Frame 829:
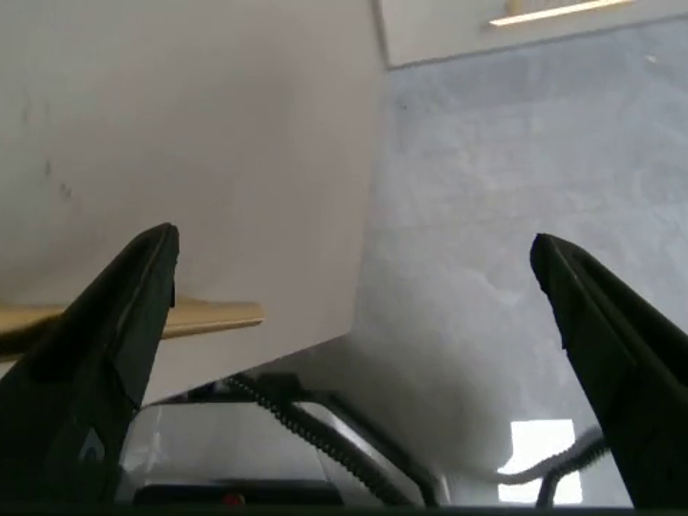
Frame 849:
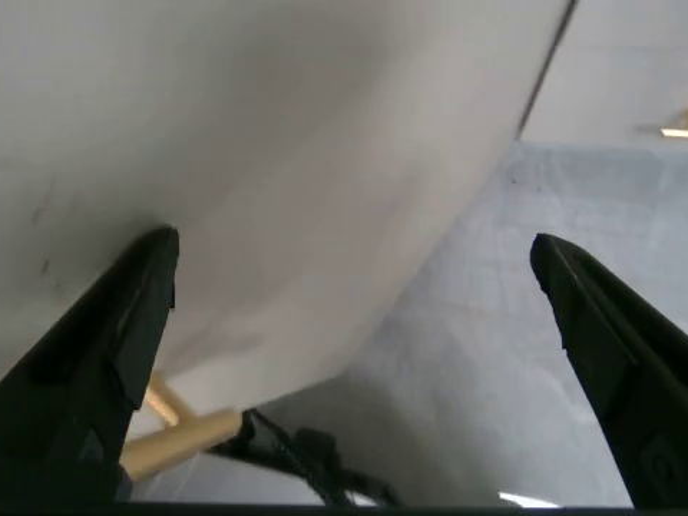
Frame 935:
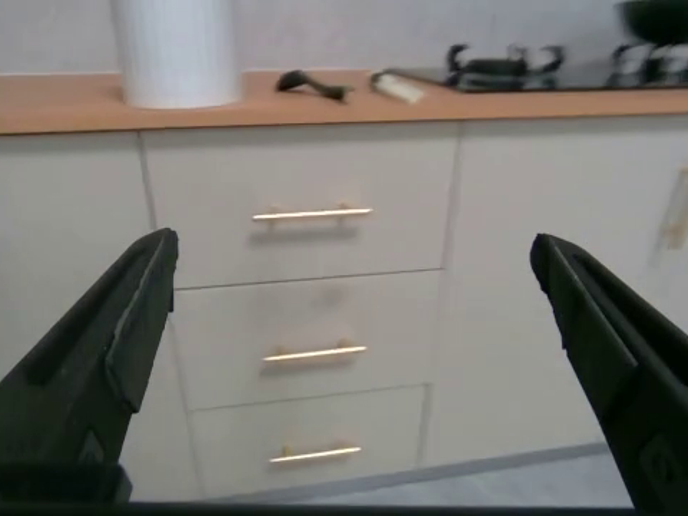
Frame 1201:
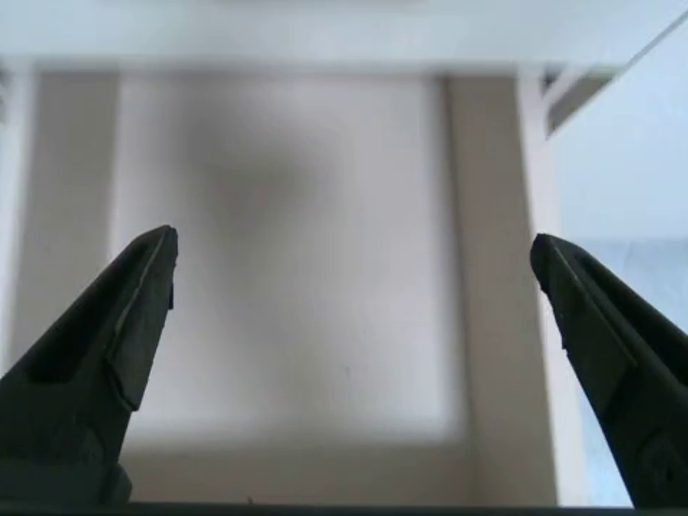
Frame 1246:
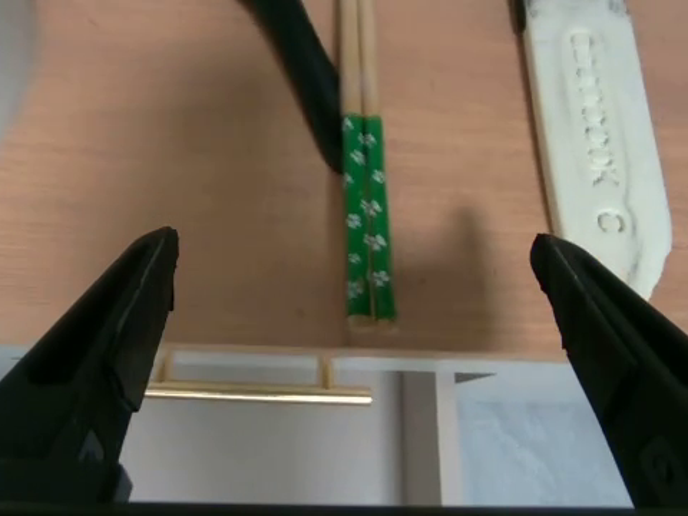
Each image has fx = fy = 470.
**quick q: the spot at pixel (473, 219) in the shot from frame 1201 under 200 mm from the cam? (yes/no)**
No

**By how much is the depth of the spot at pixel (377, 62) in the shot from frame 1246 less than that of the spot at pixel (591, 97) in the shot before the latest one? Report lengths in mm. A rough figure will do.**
132 mm

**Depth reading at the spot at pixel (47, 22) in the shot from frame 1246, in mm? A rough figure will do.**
Approximately 192 mm

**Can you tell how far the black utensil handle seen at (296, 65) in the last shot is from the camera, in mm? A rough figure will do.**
Approximately 187 mm

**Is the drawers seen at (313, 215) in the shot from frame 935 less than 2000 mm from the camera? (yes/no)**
Yes

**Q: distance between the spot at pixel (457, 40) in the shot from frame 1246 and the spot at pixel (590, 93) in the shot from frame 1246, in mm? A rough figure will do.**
Approximately 62 mm

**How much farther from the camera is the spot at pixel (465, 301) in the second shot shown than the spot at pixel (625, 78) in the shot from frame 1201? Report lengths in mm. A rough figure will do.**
439 mm

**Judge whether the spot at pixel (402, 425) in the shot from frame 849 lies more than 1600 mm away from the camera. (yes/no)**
No

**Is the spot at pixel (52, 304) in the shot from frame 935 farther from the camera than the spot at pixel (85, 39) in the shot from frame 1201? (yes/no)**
Yes

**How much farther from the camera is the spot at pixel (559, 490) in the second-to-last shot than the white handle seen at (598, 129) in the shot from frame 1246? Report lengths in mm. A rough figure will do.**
78 mm

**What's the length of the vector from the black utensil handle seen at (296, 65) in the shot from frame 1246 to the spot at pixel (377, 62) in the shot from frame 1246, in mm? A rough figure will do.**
Approximately 40 mm

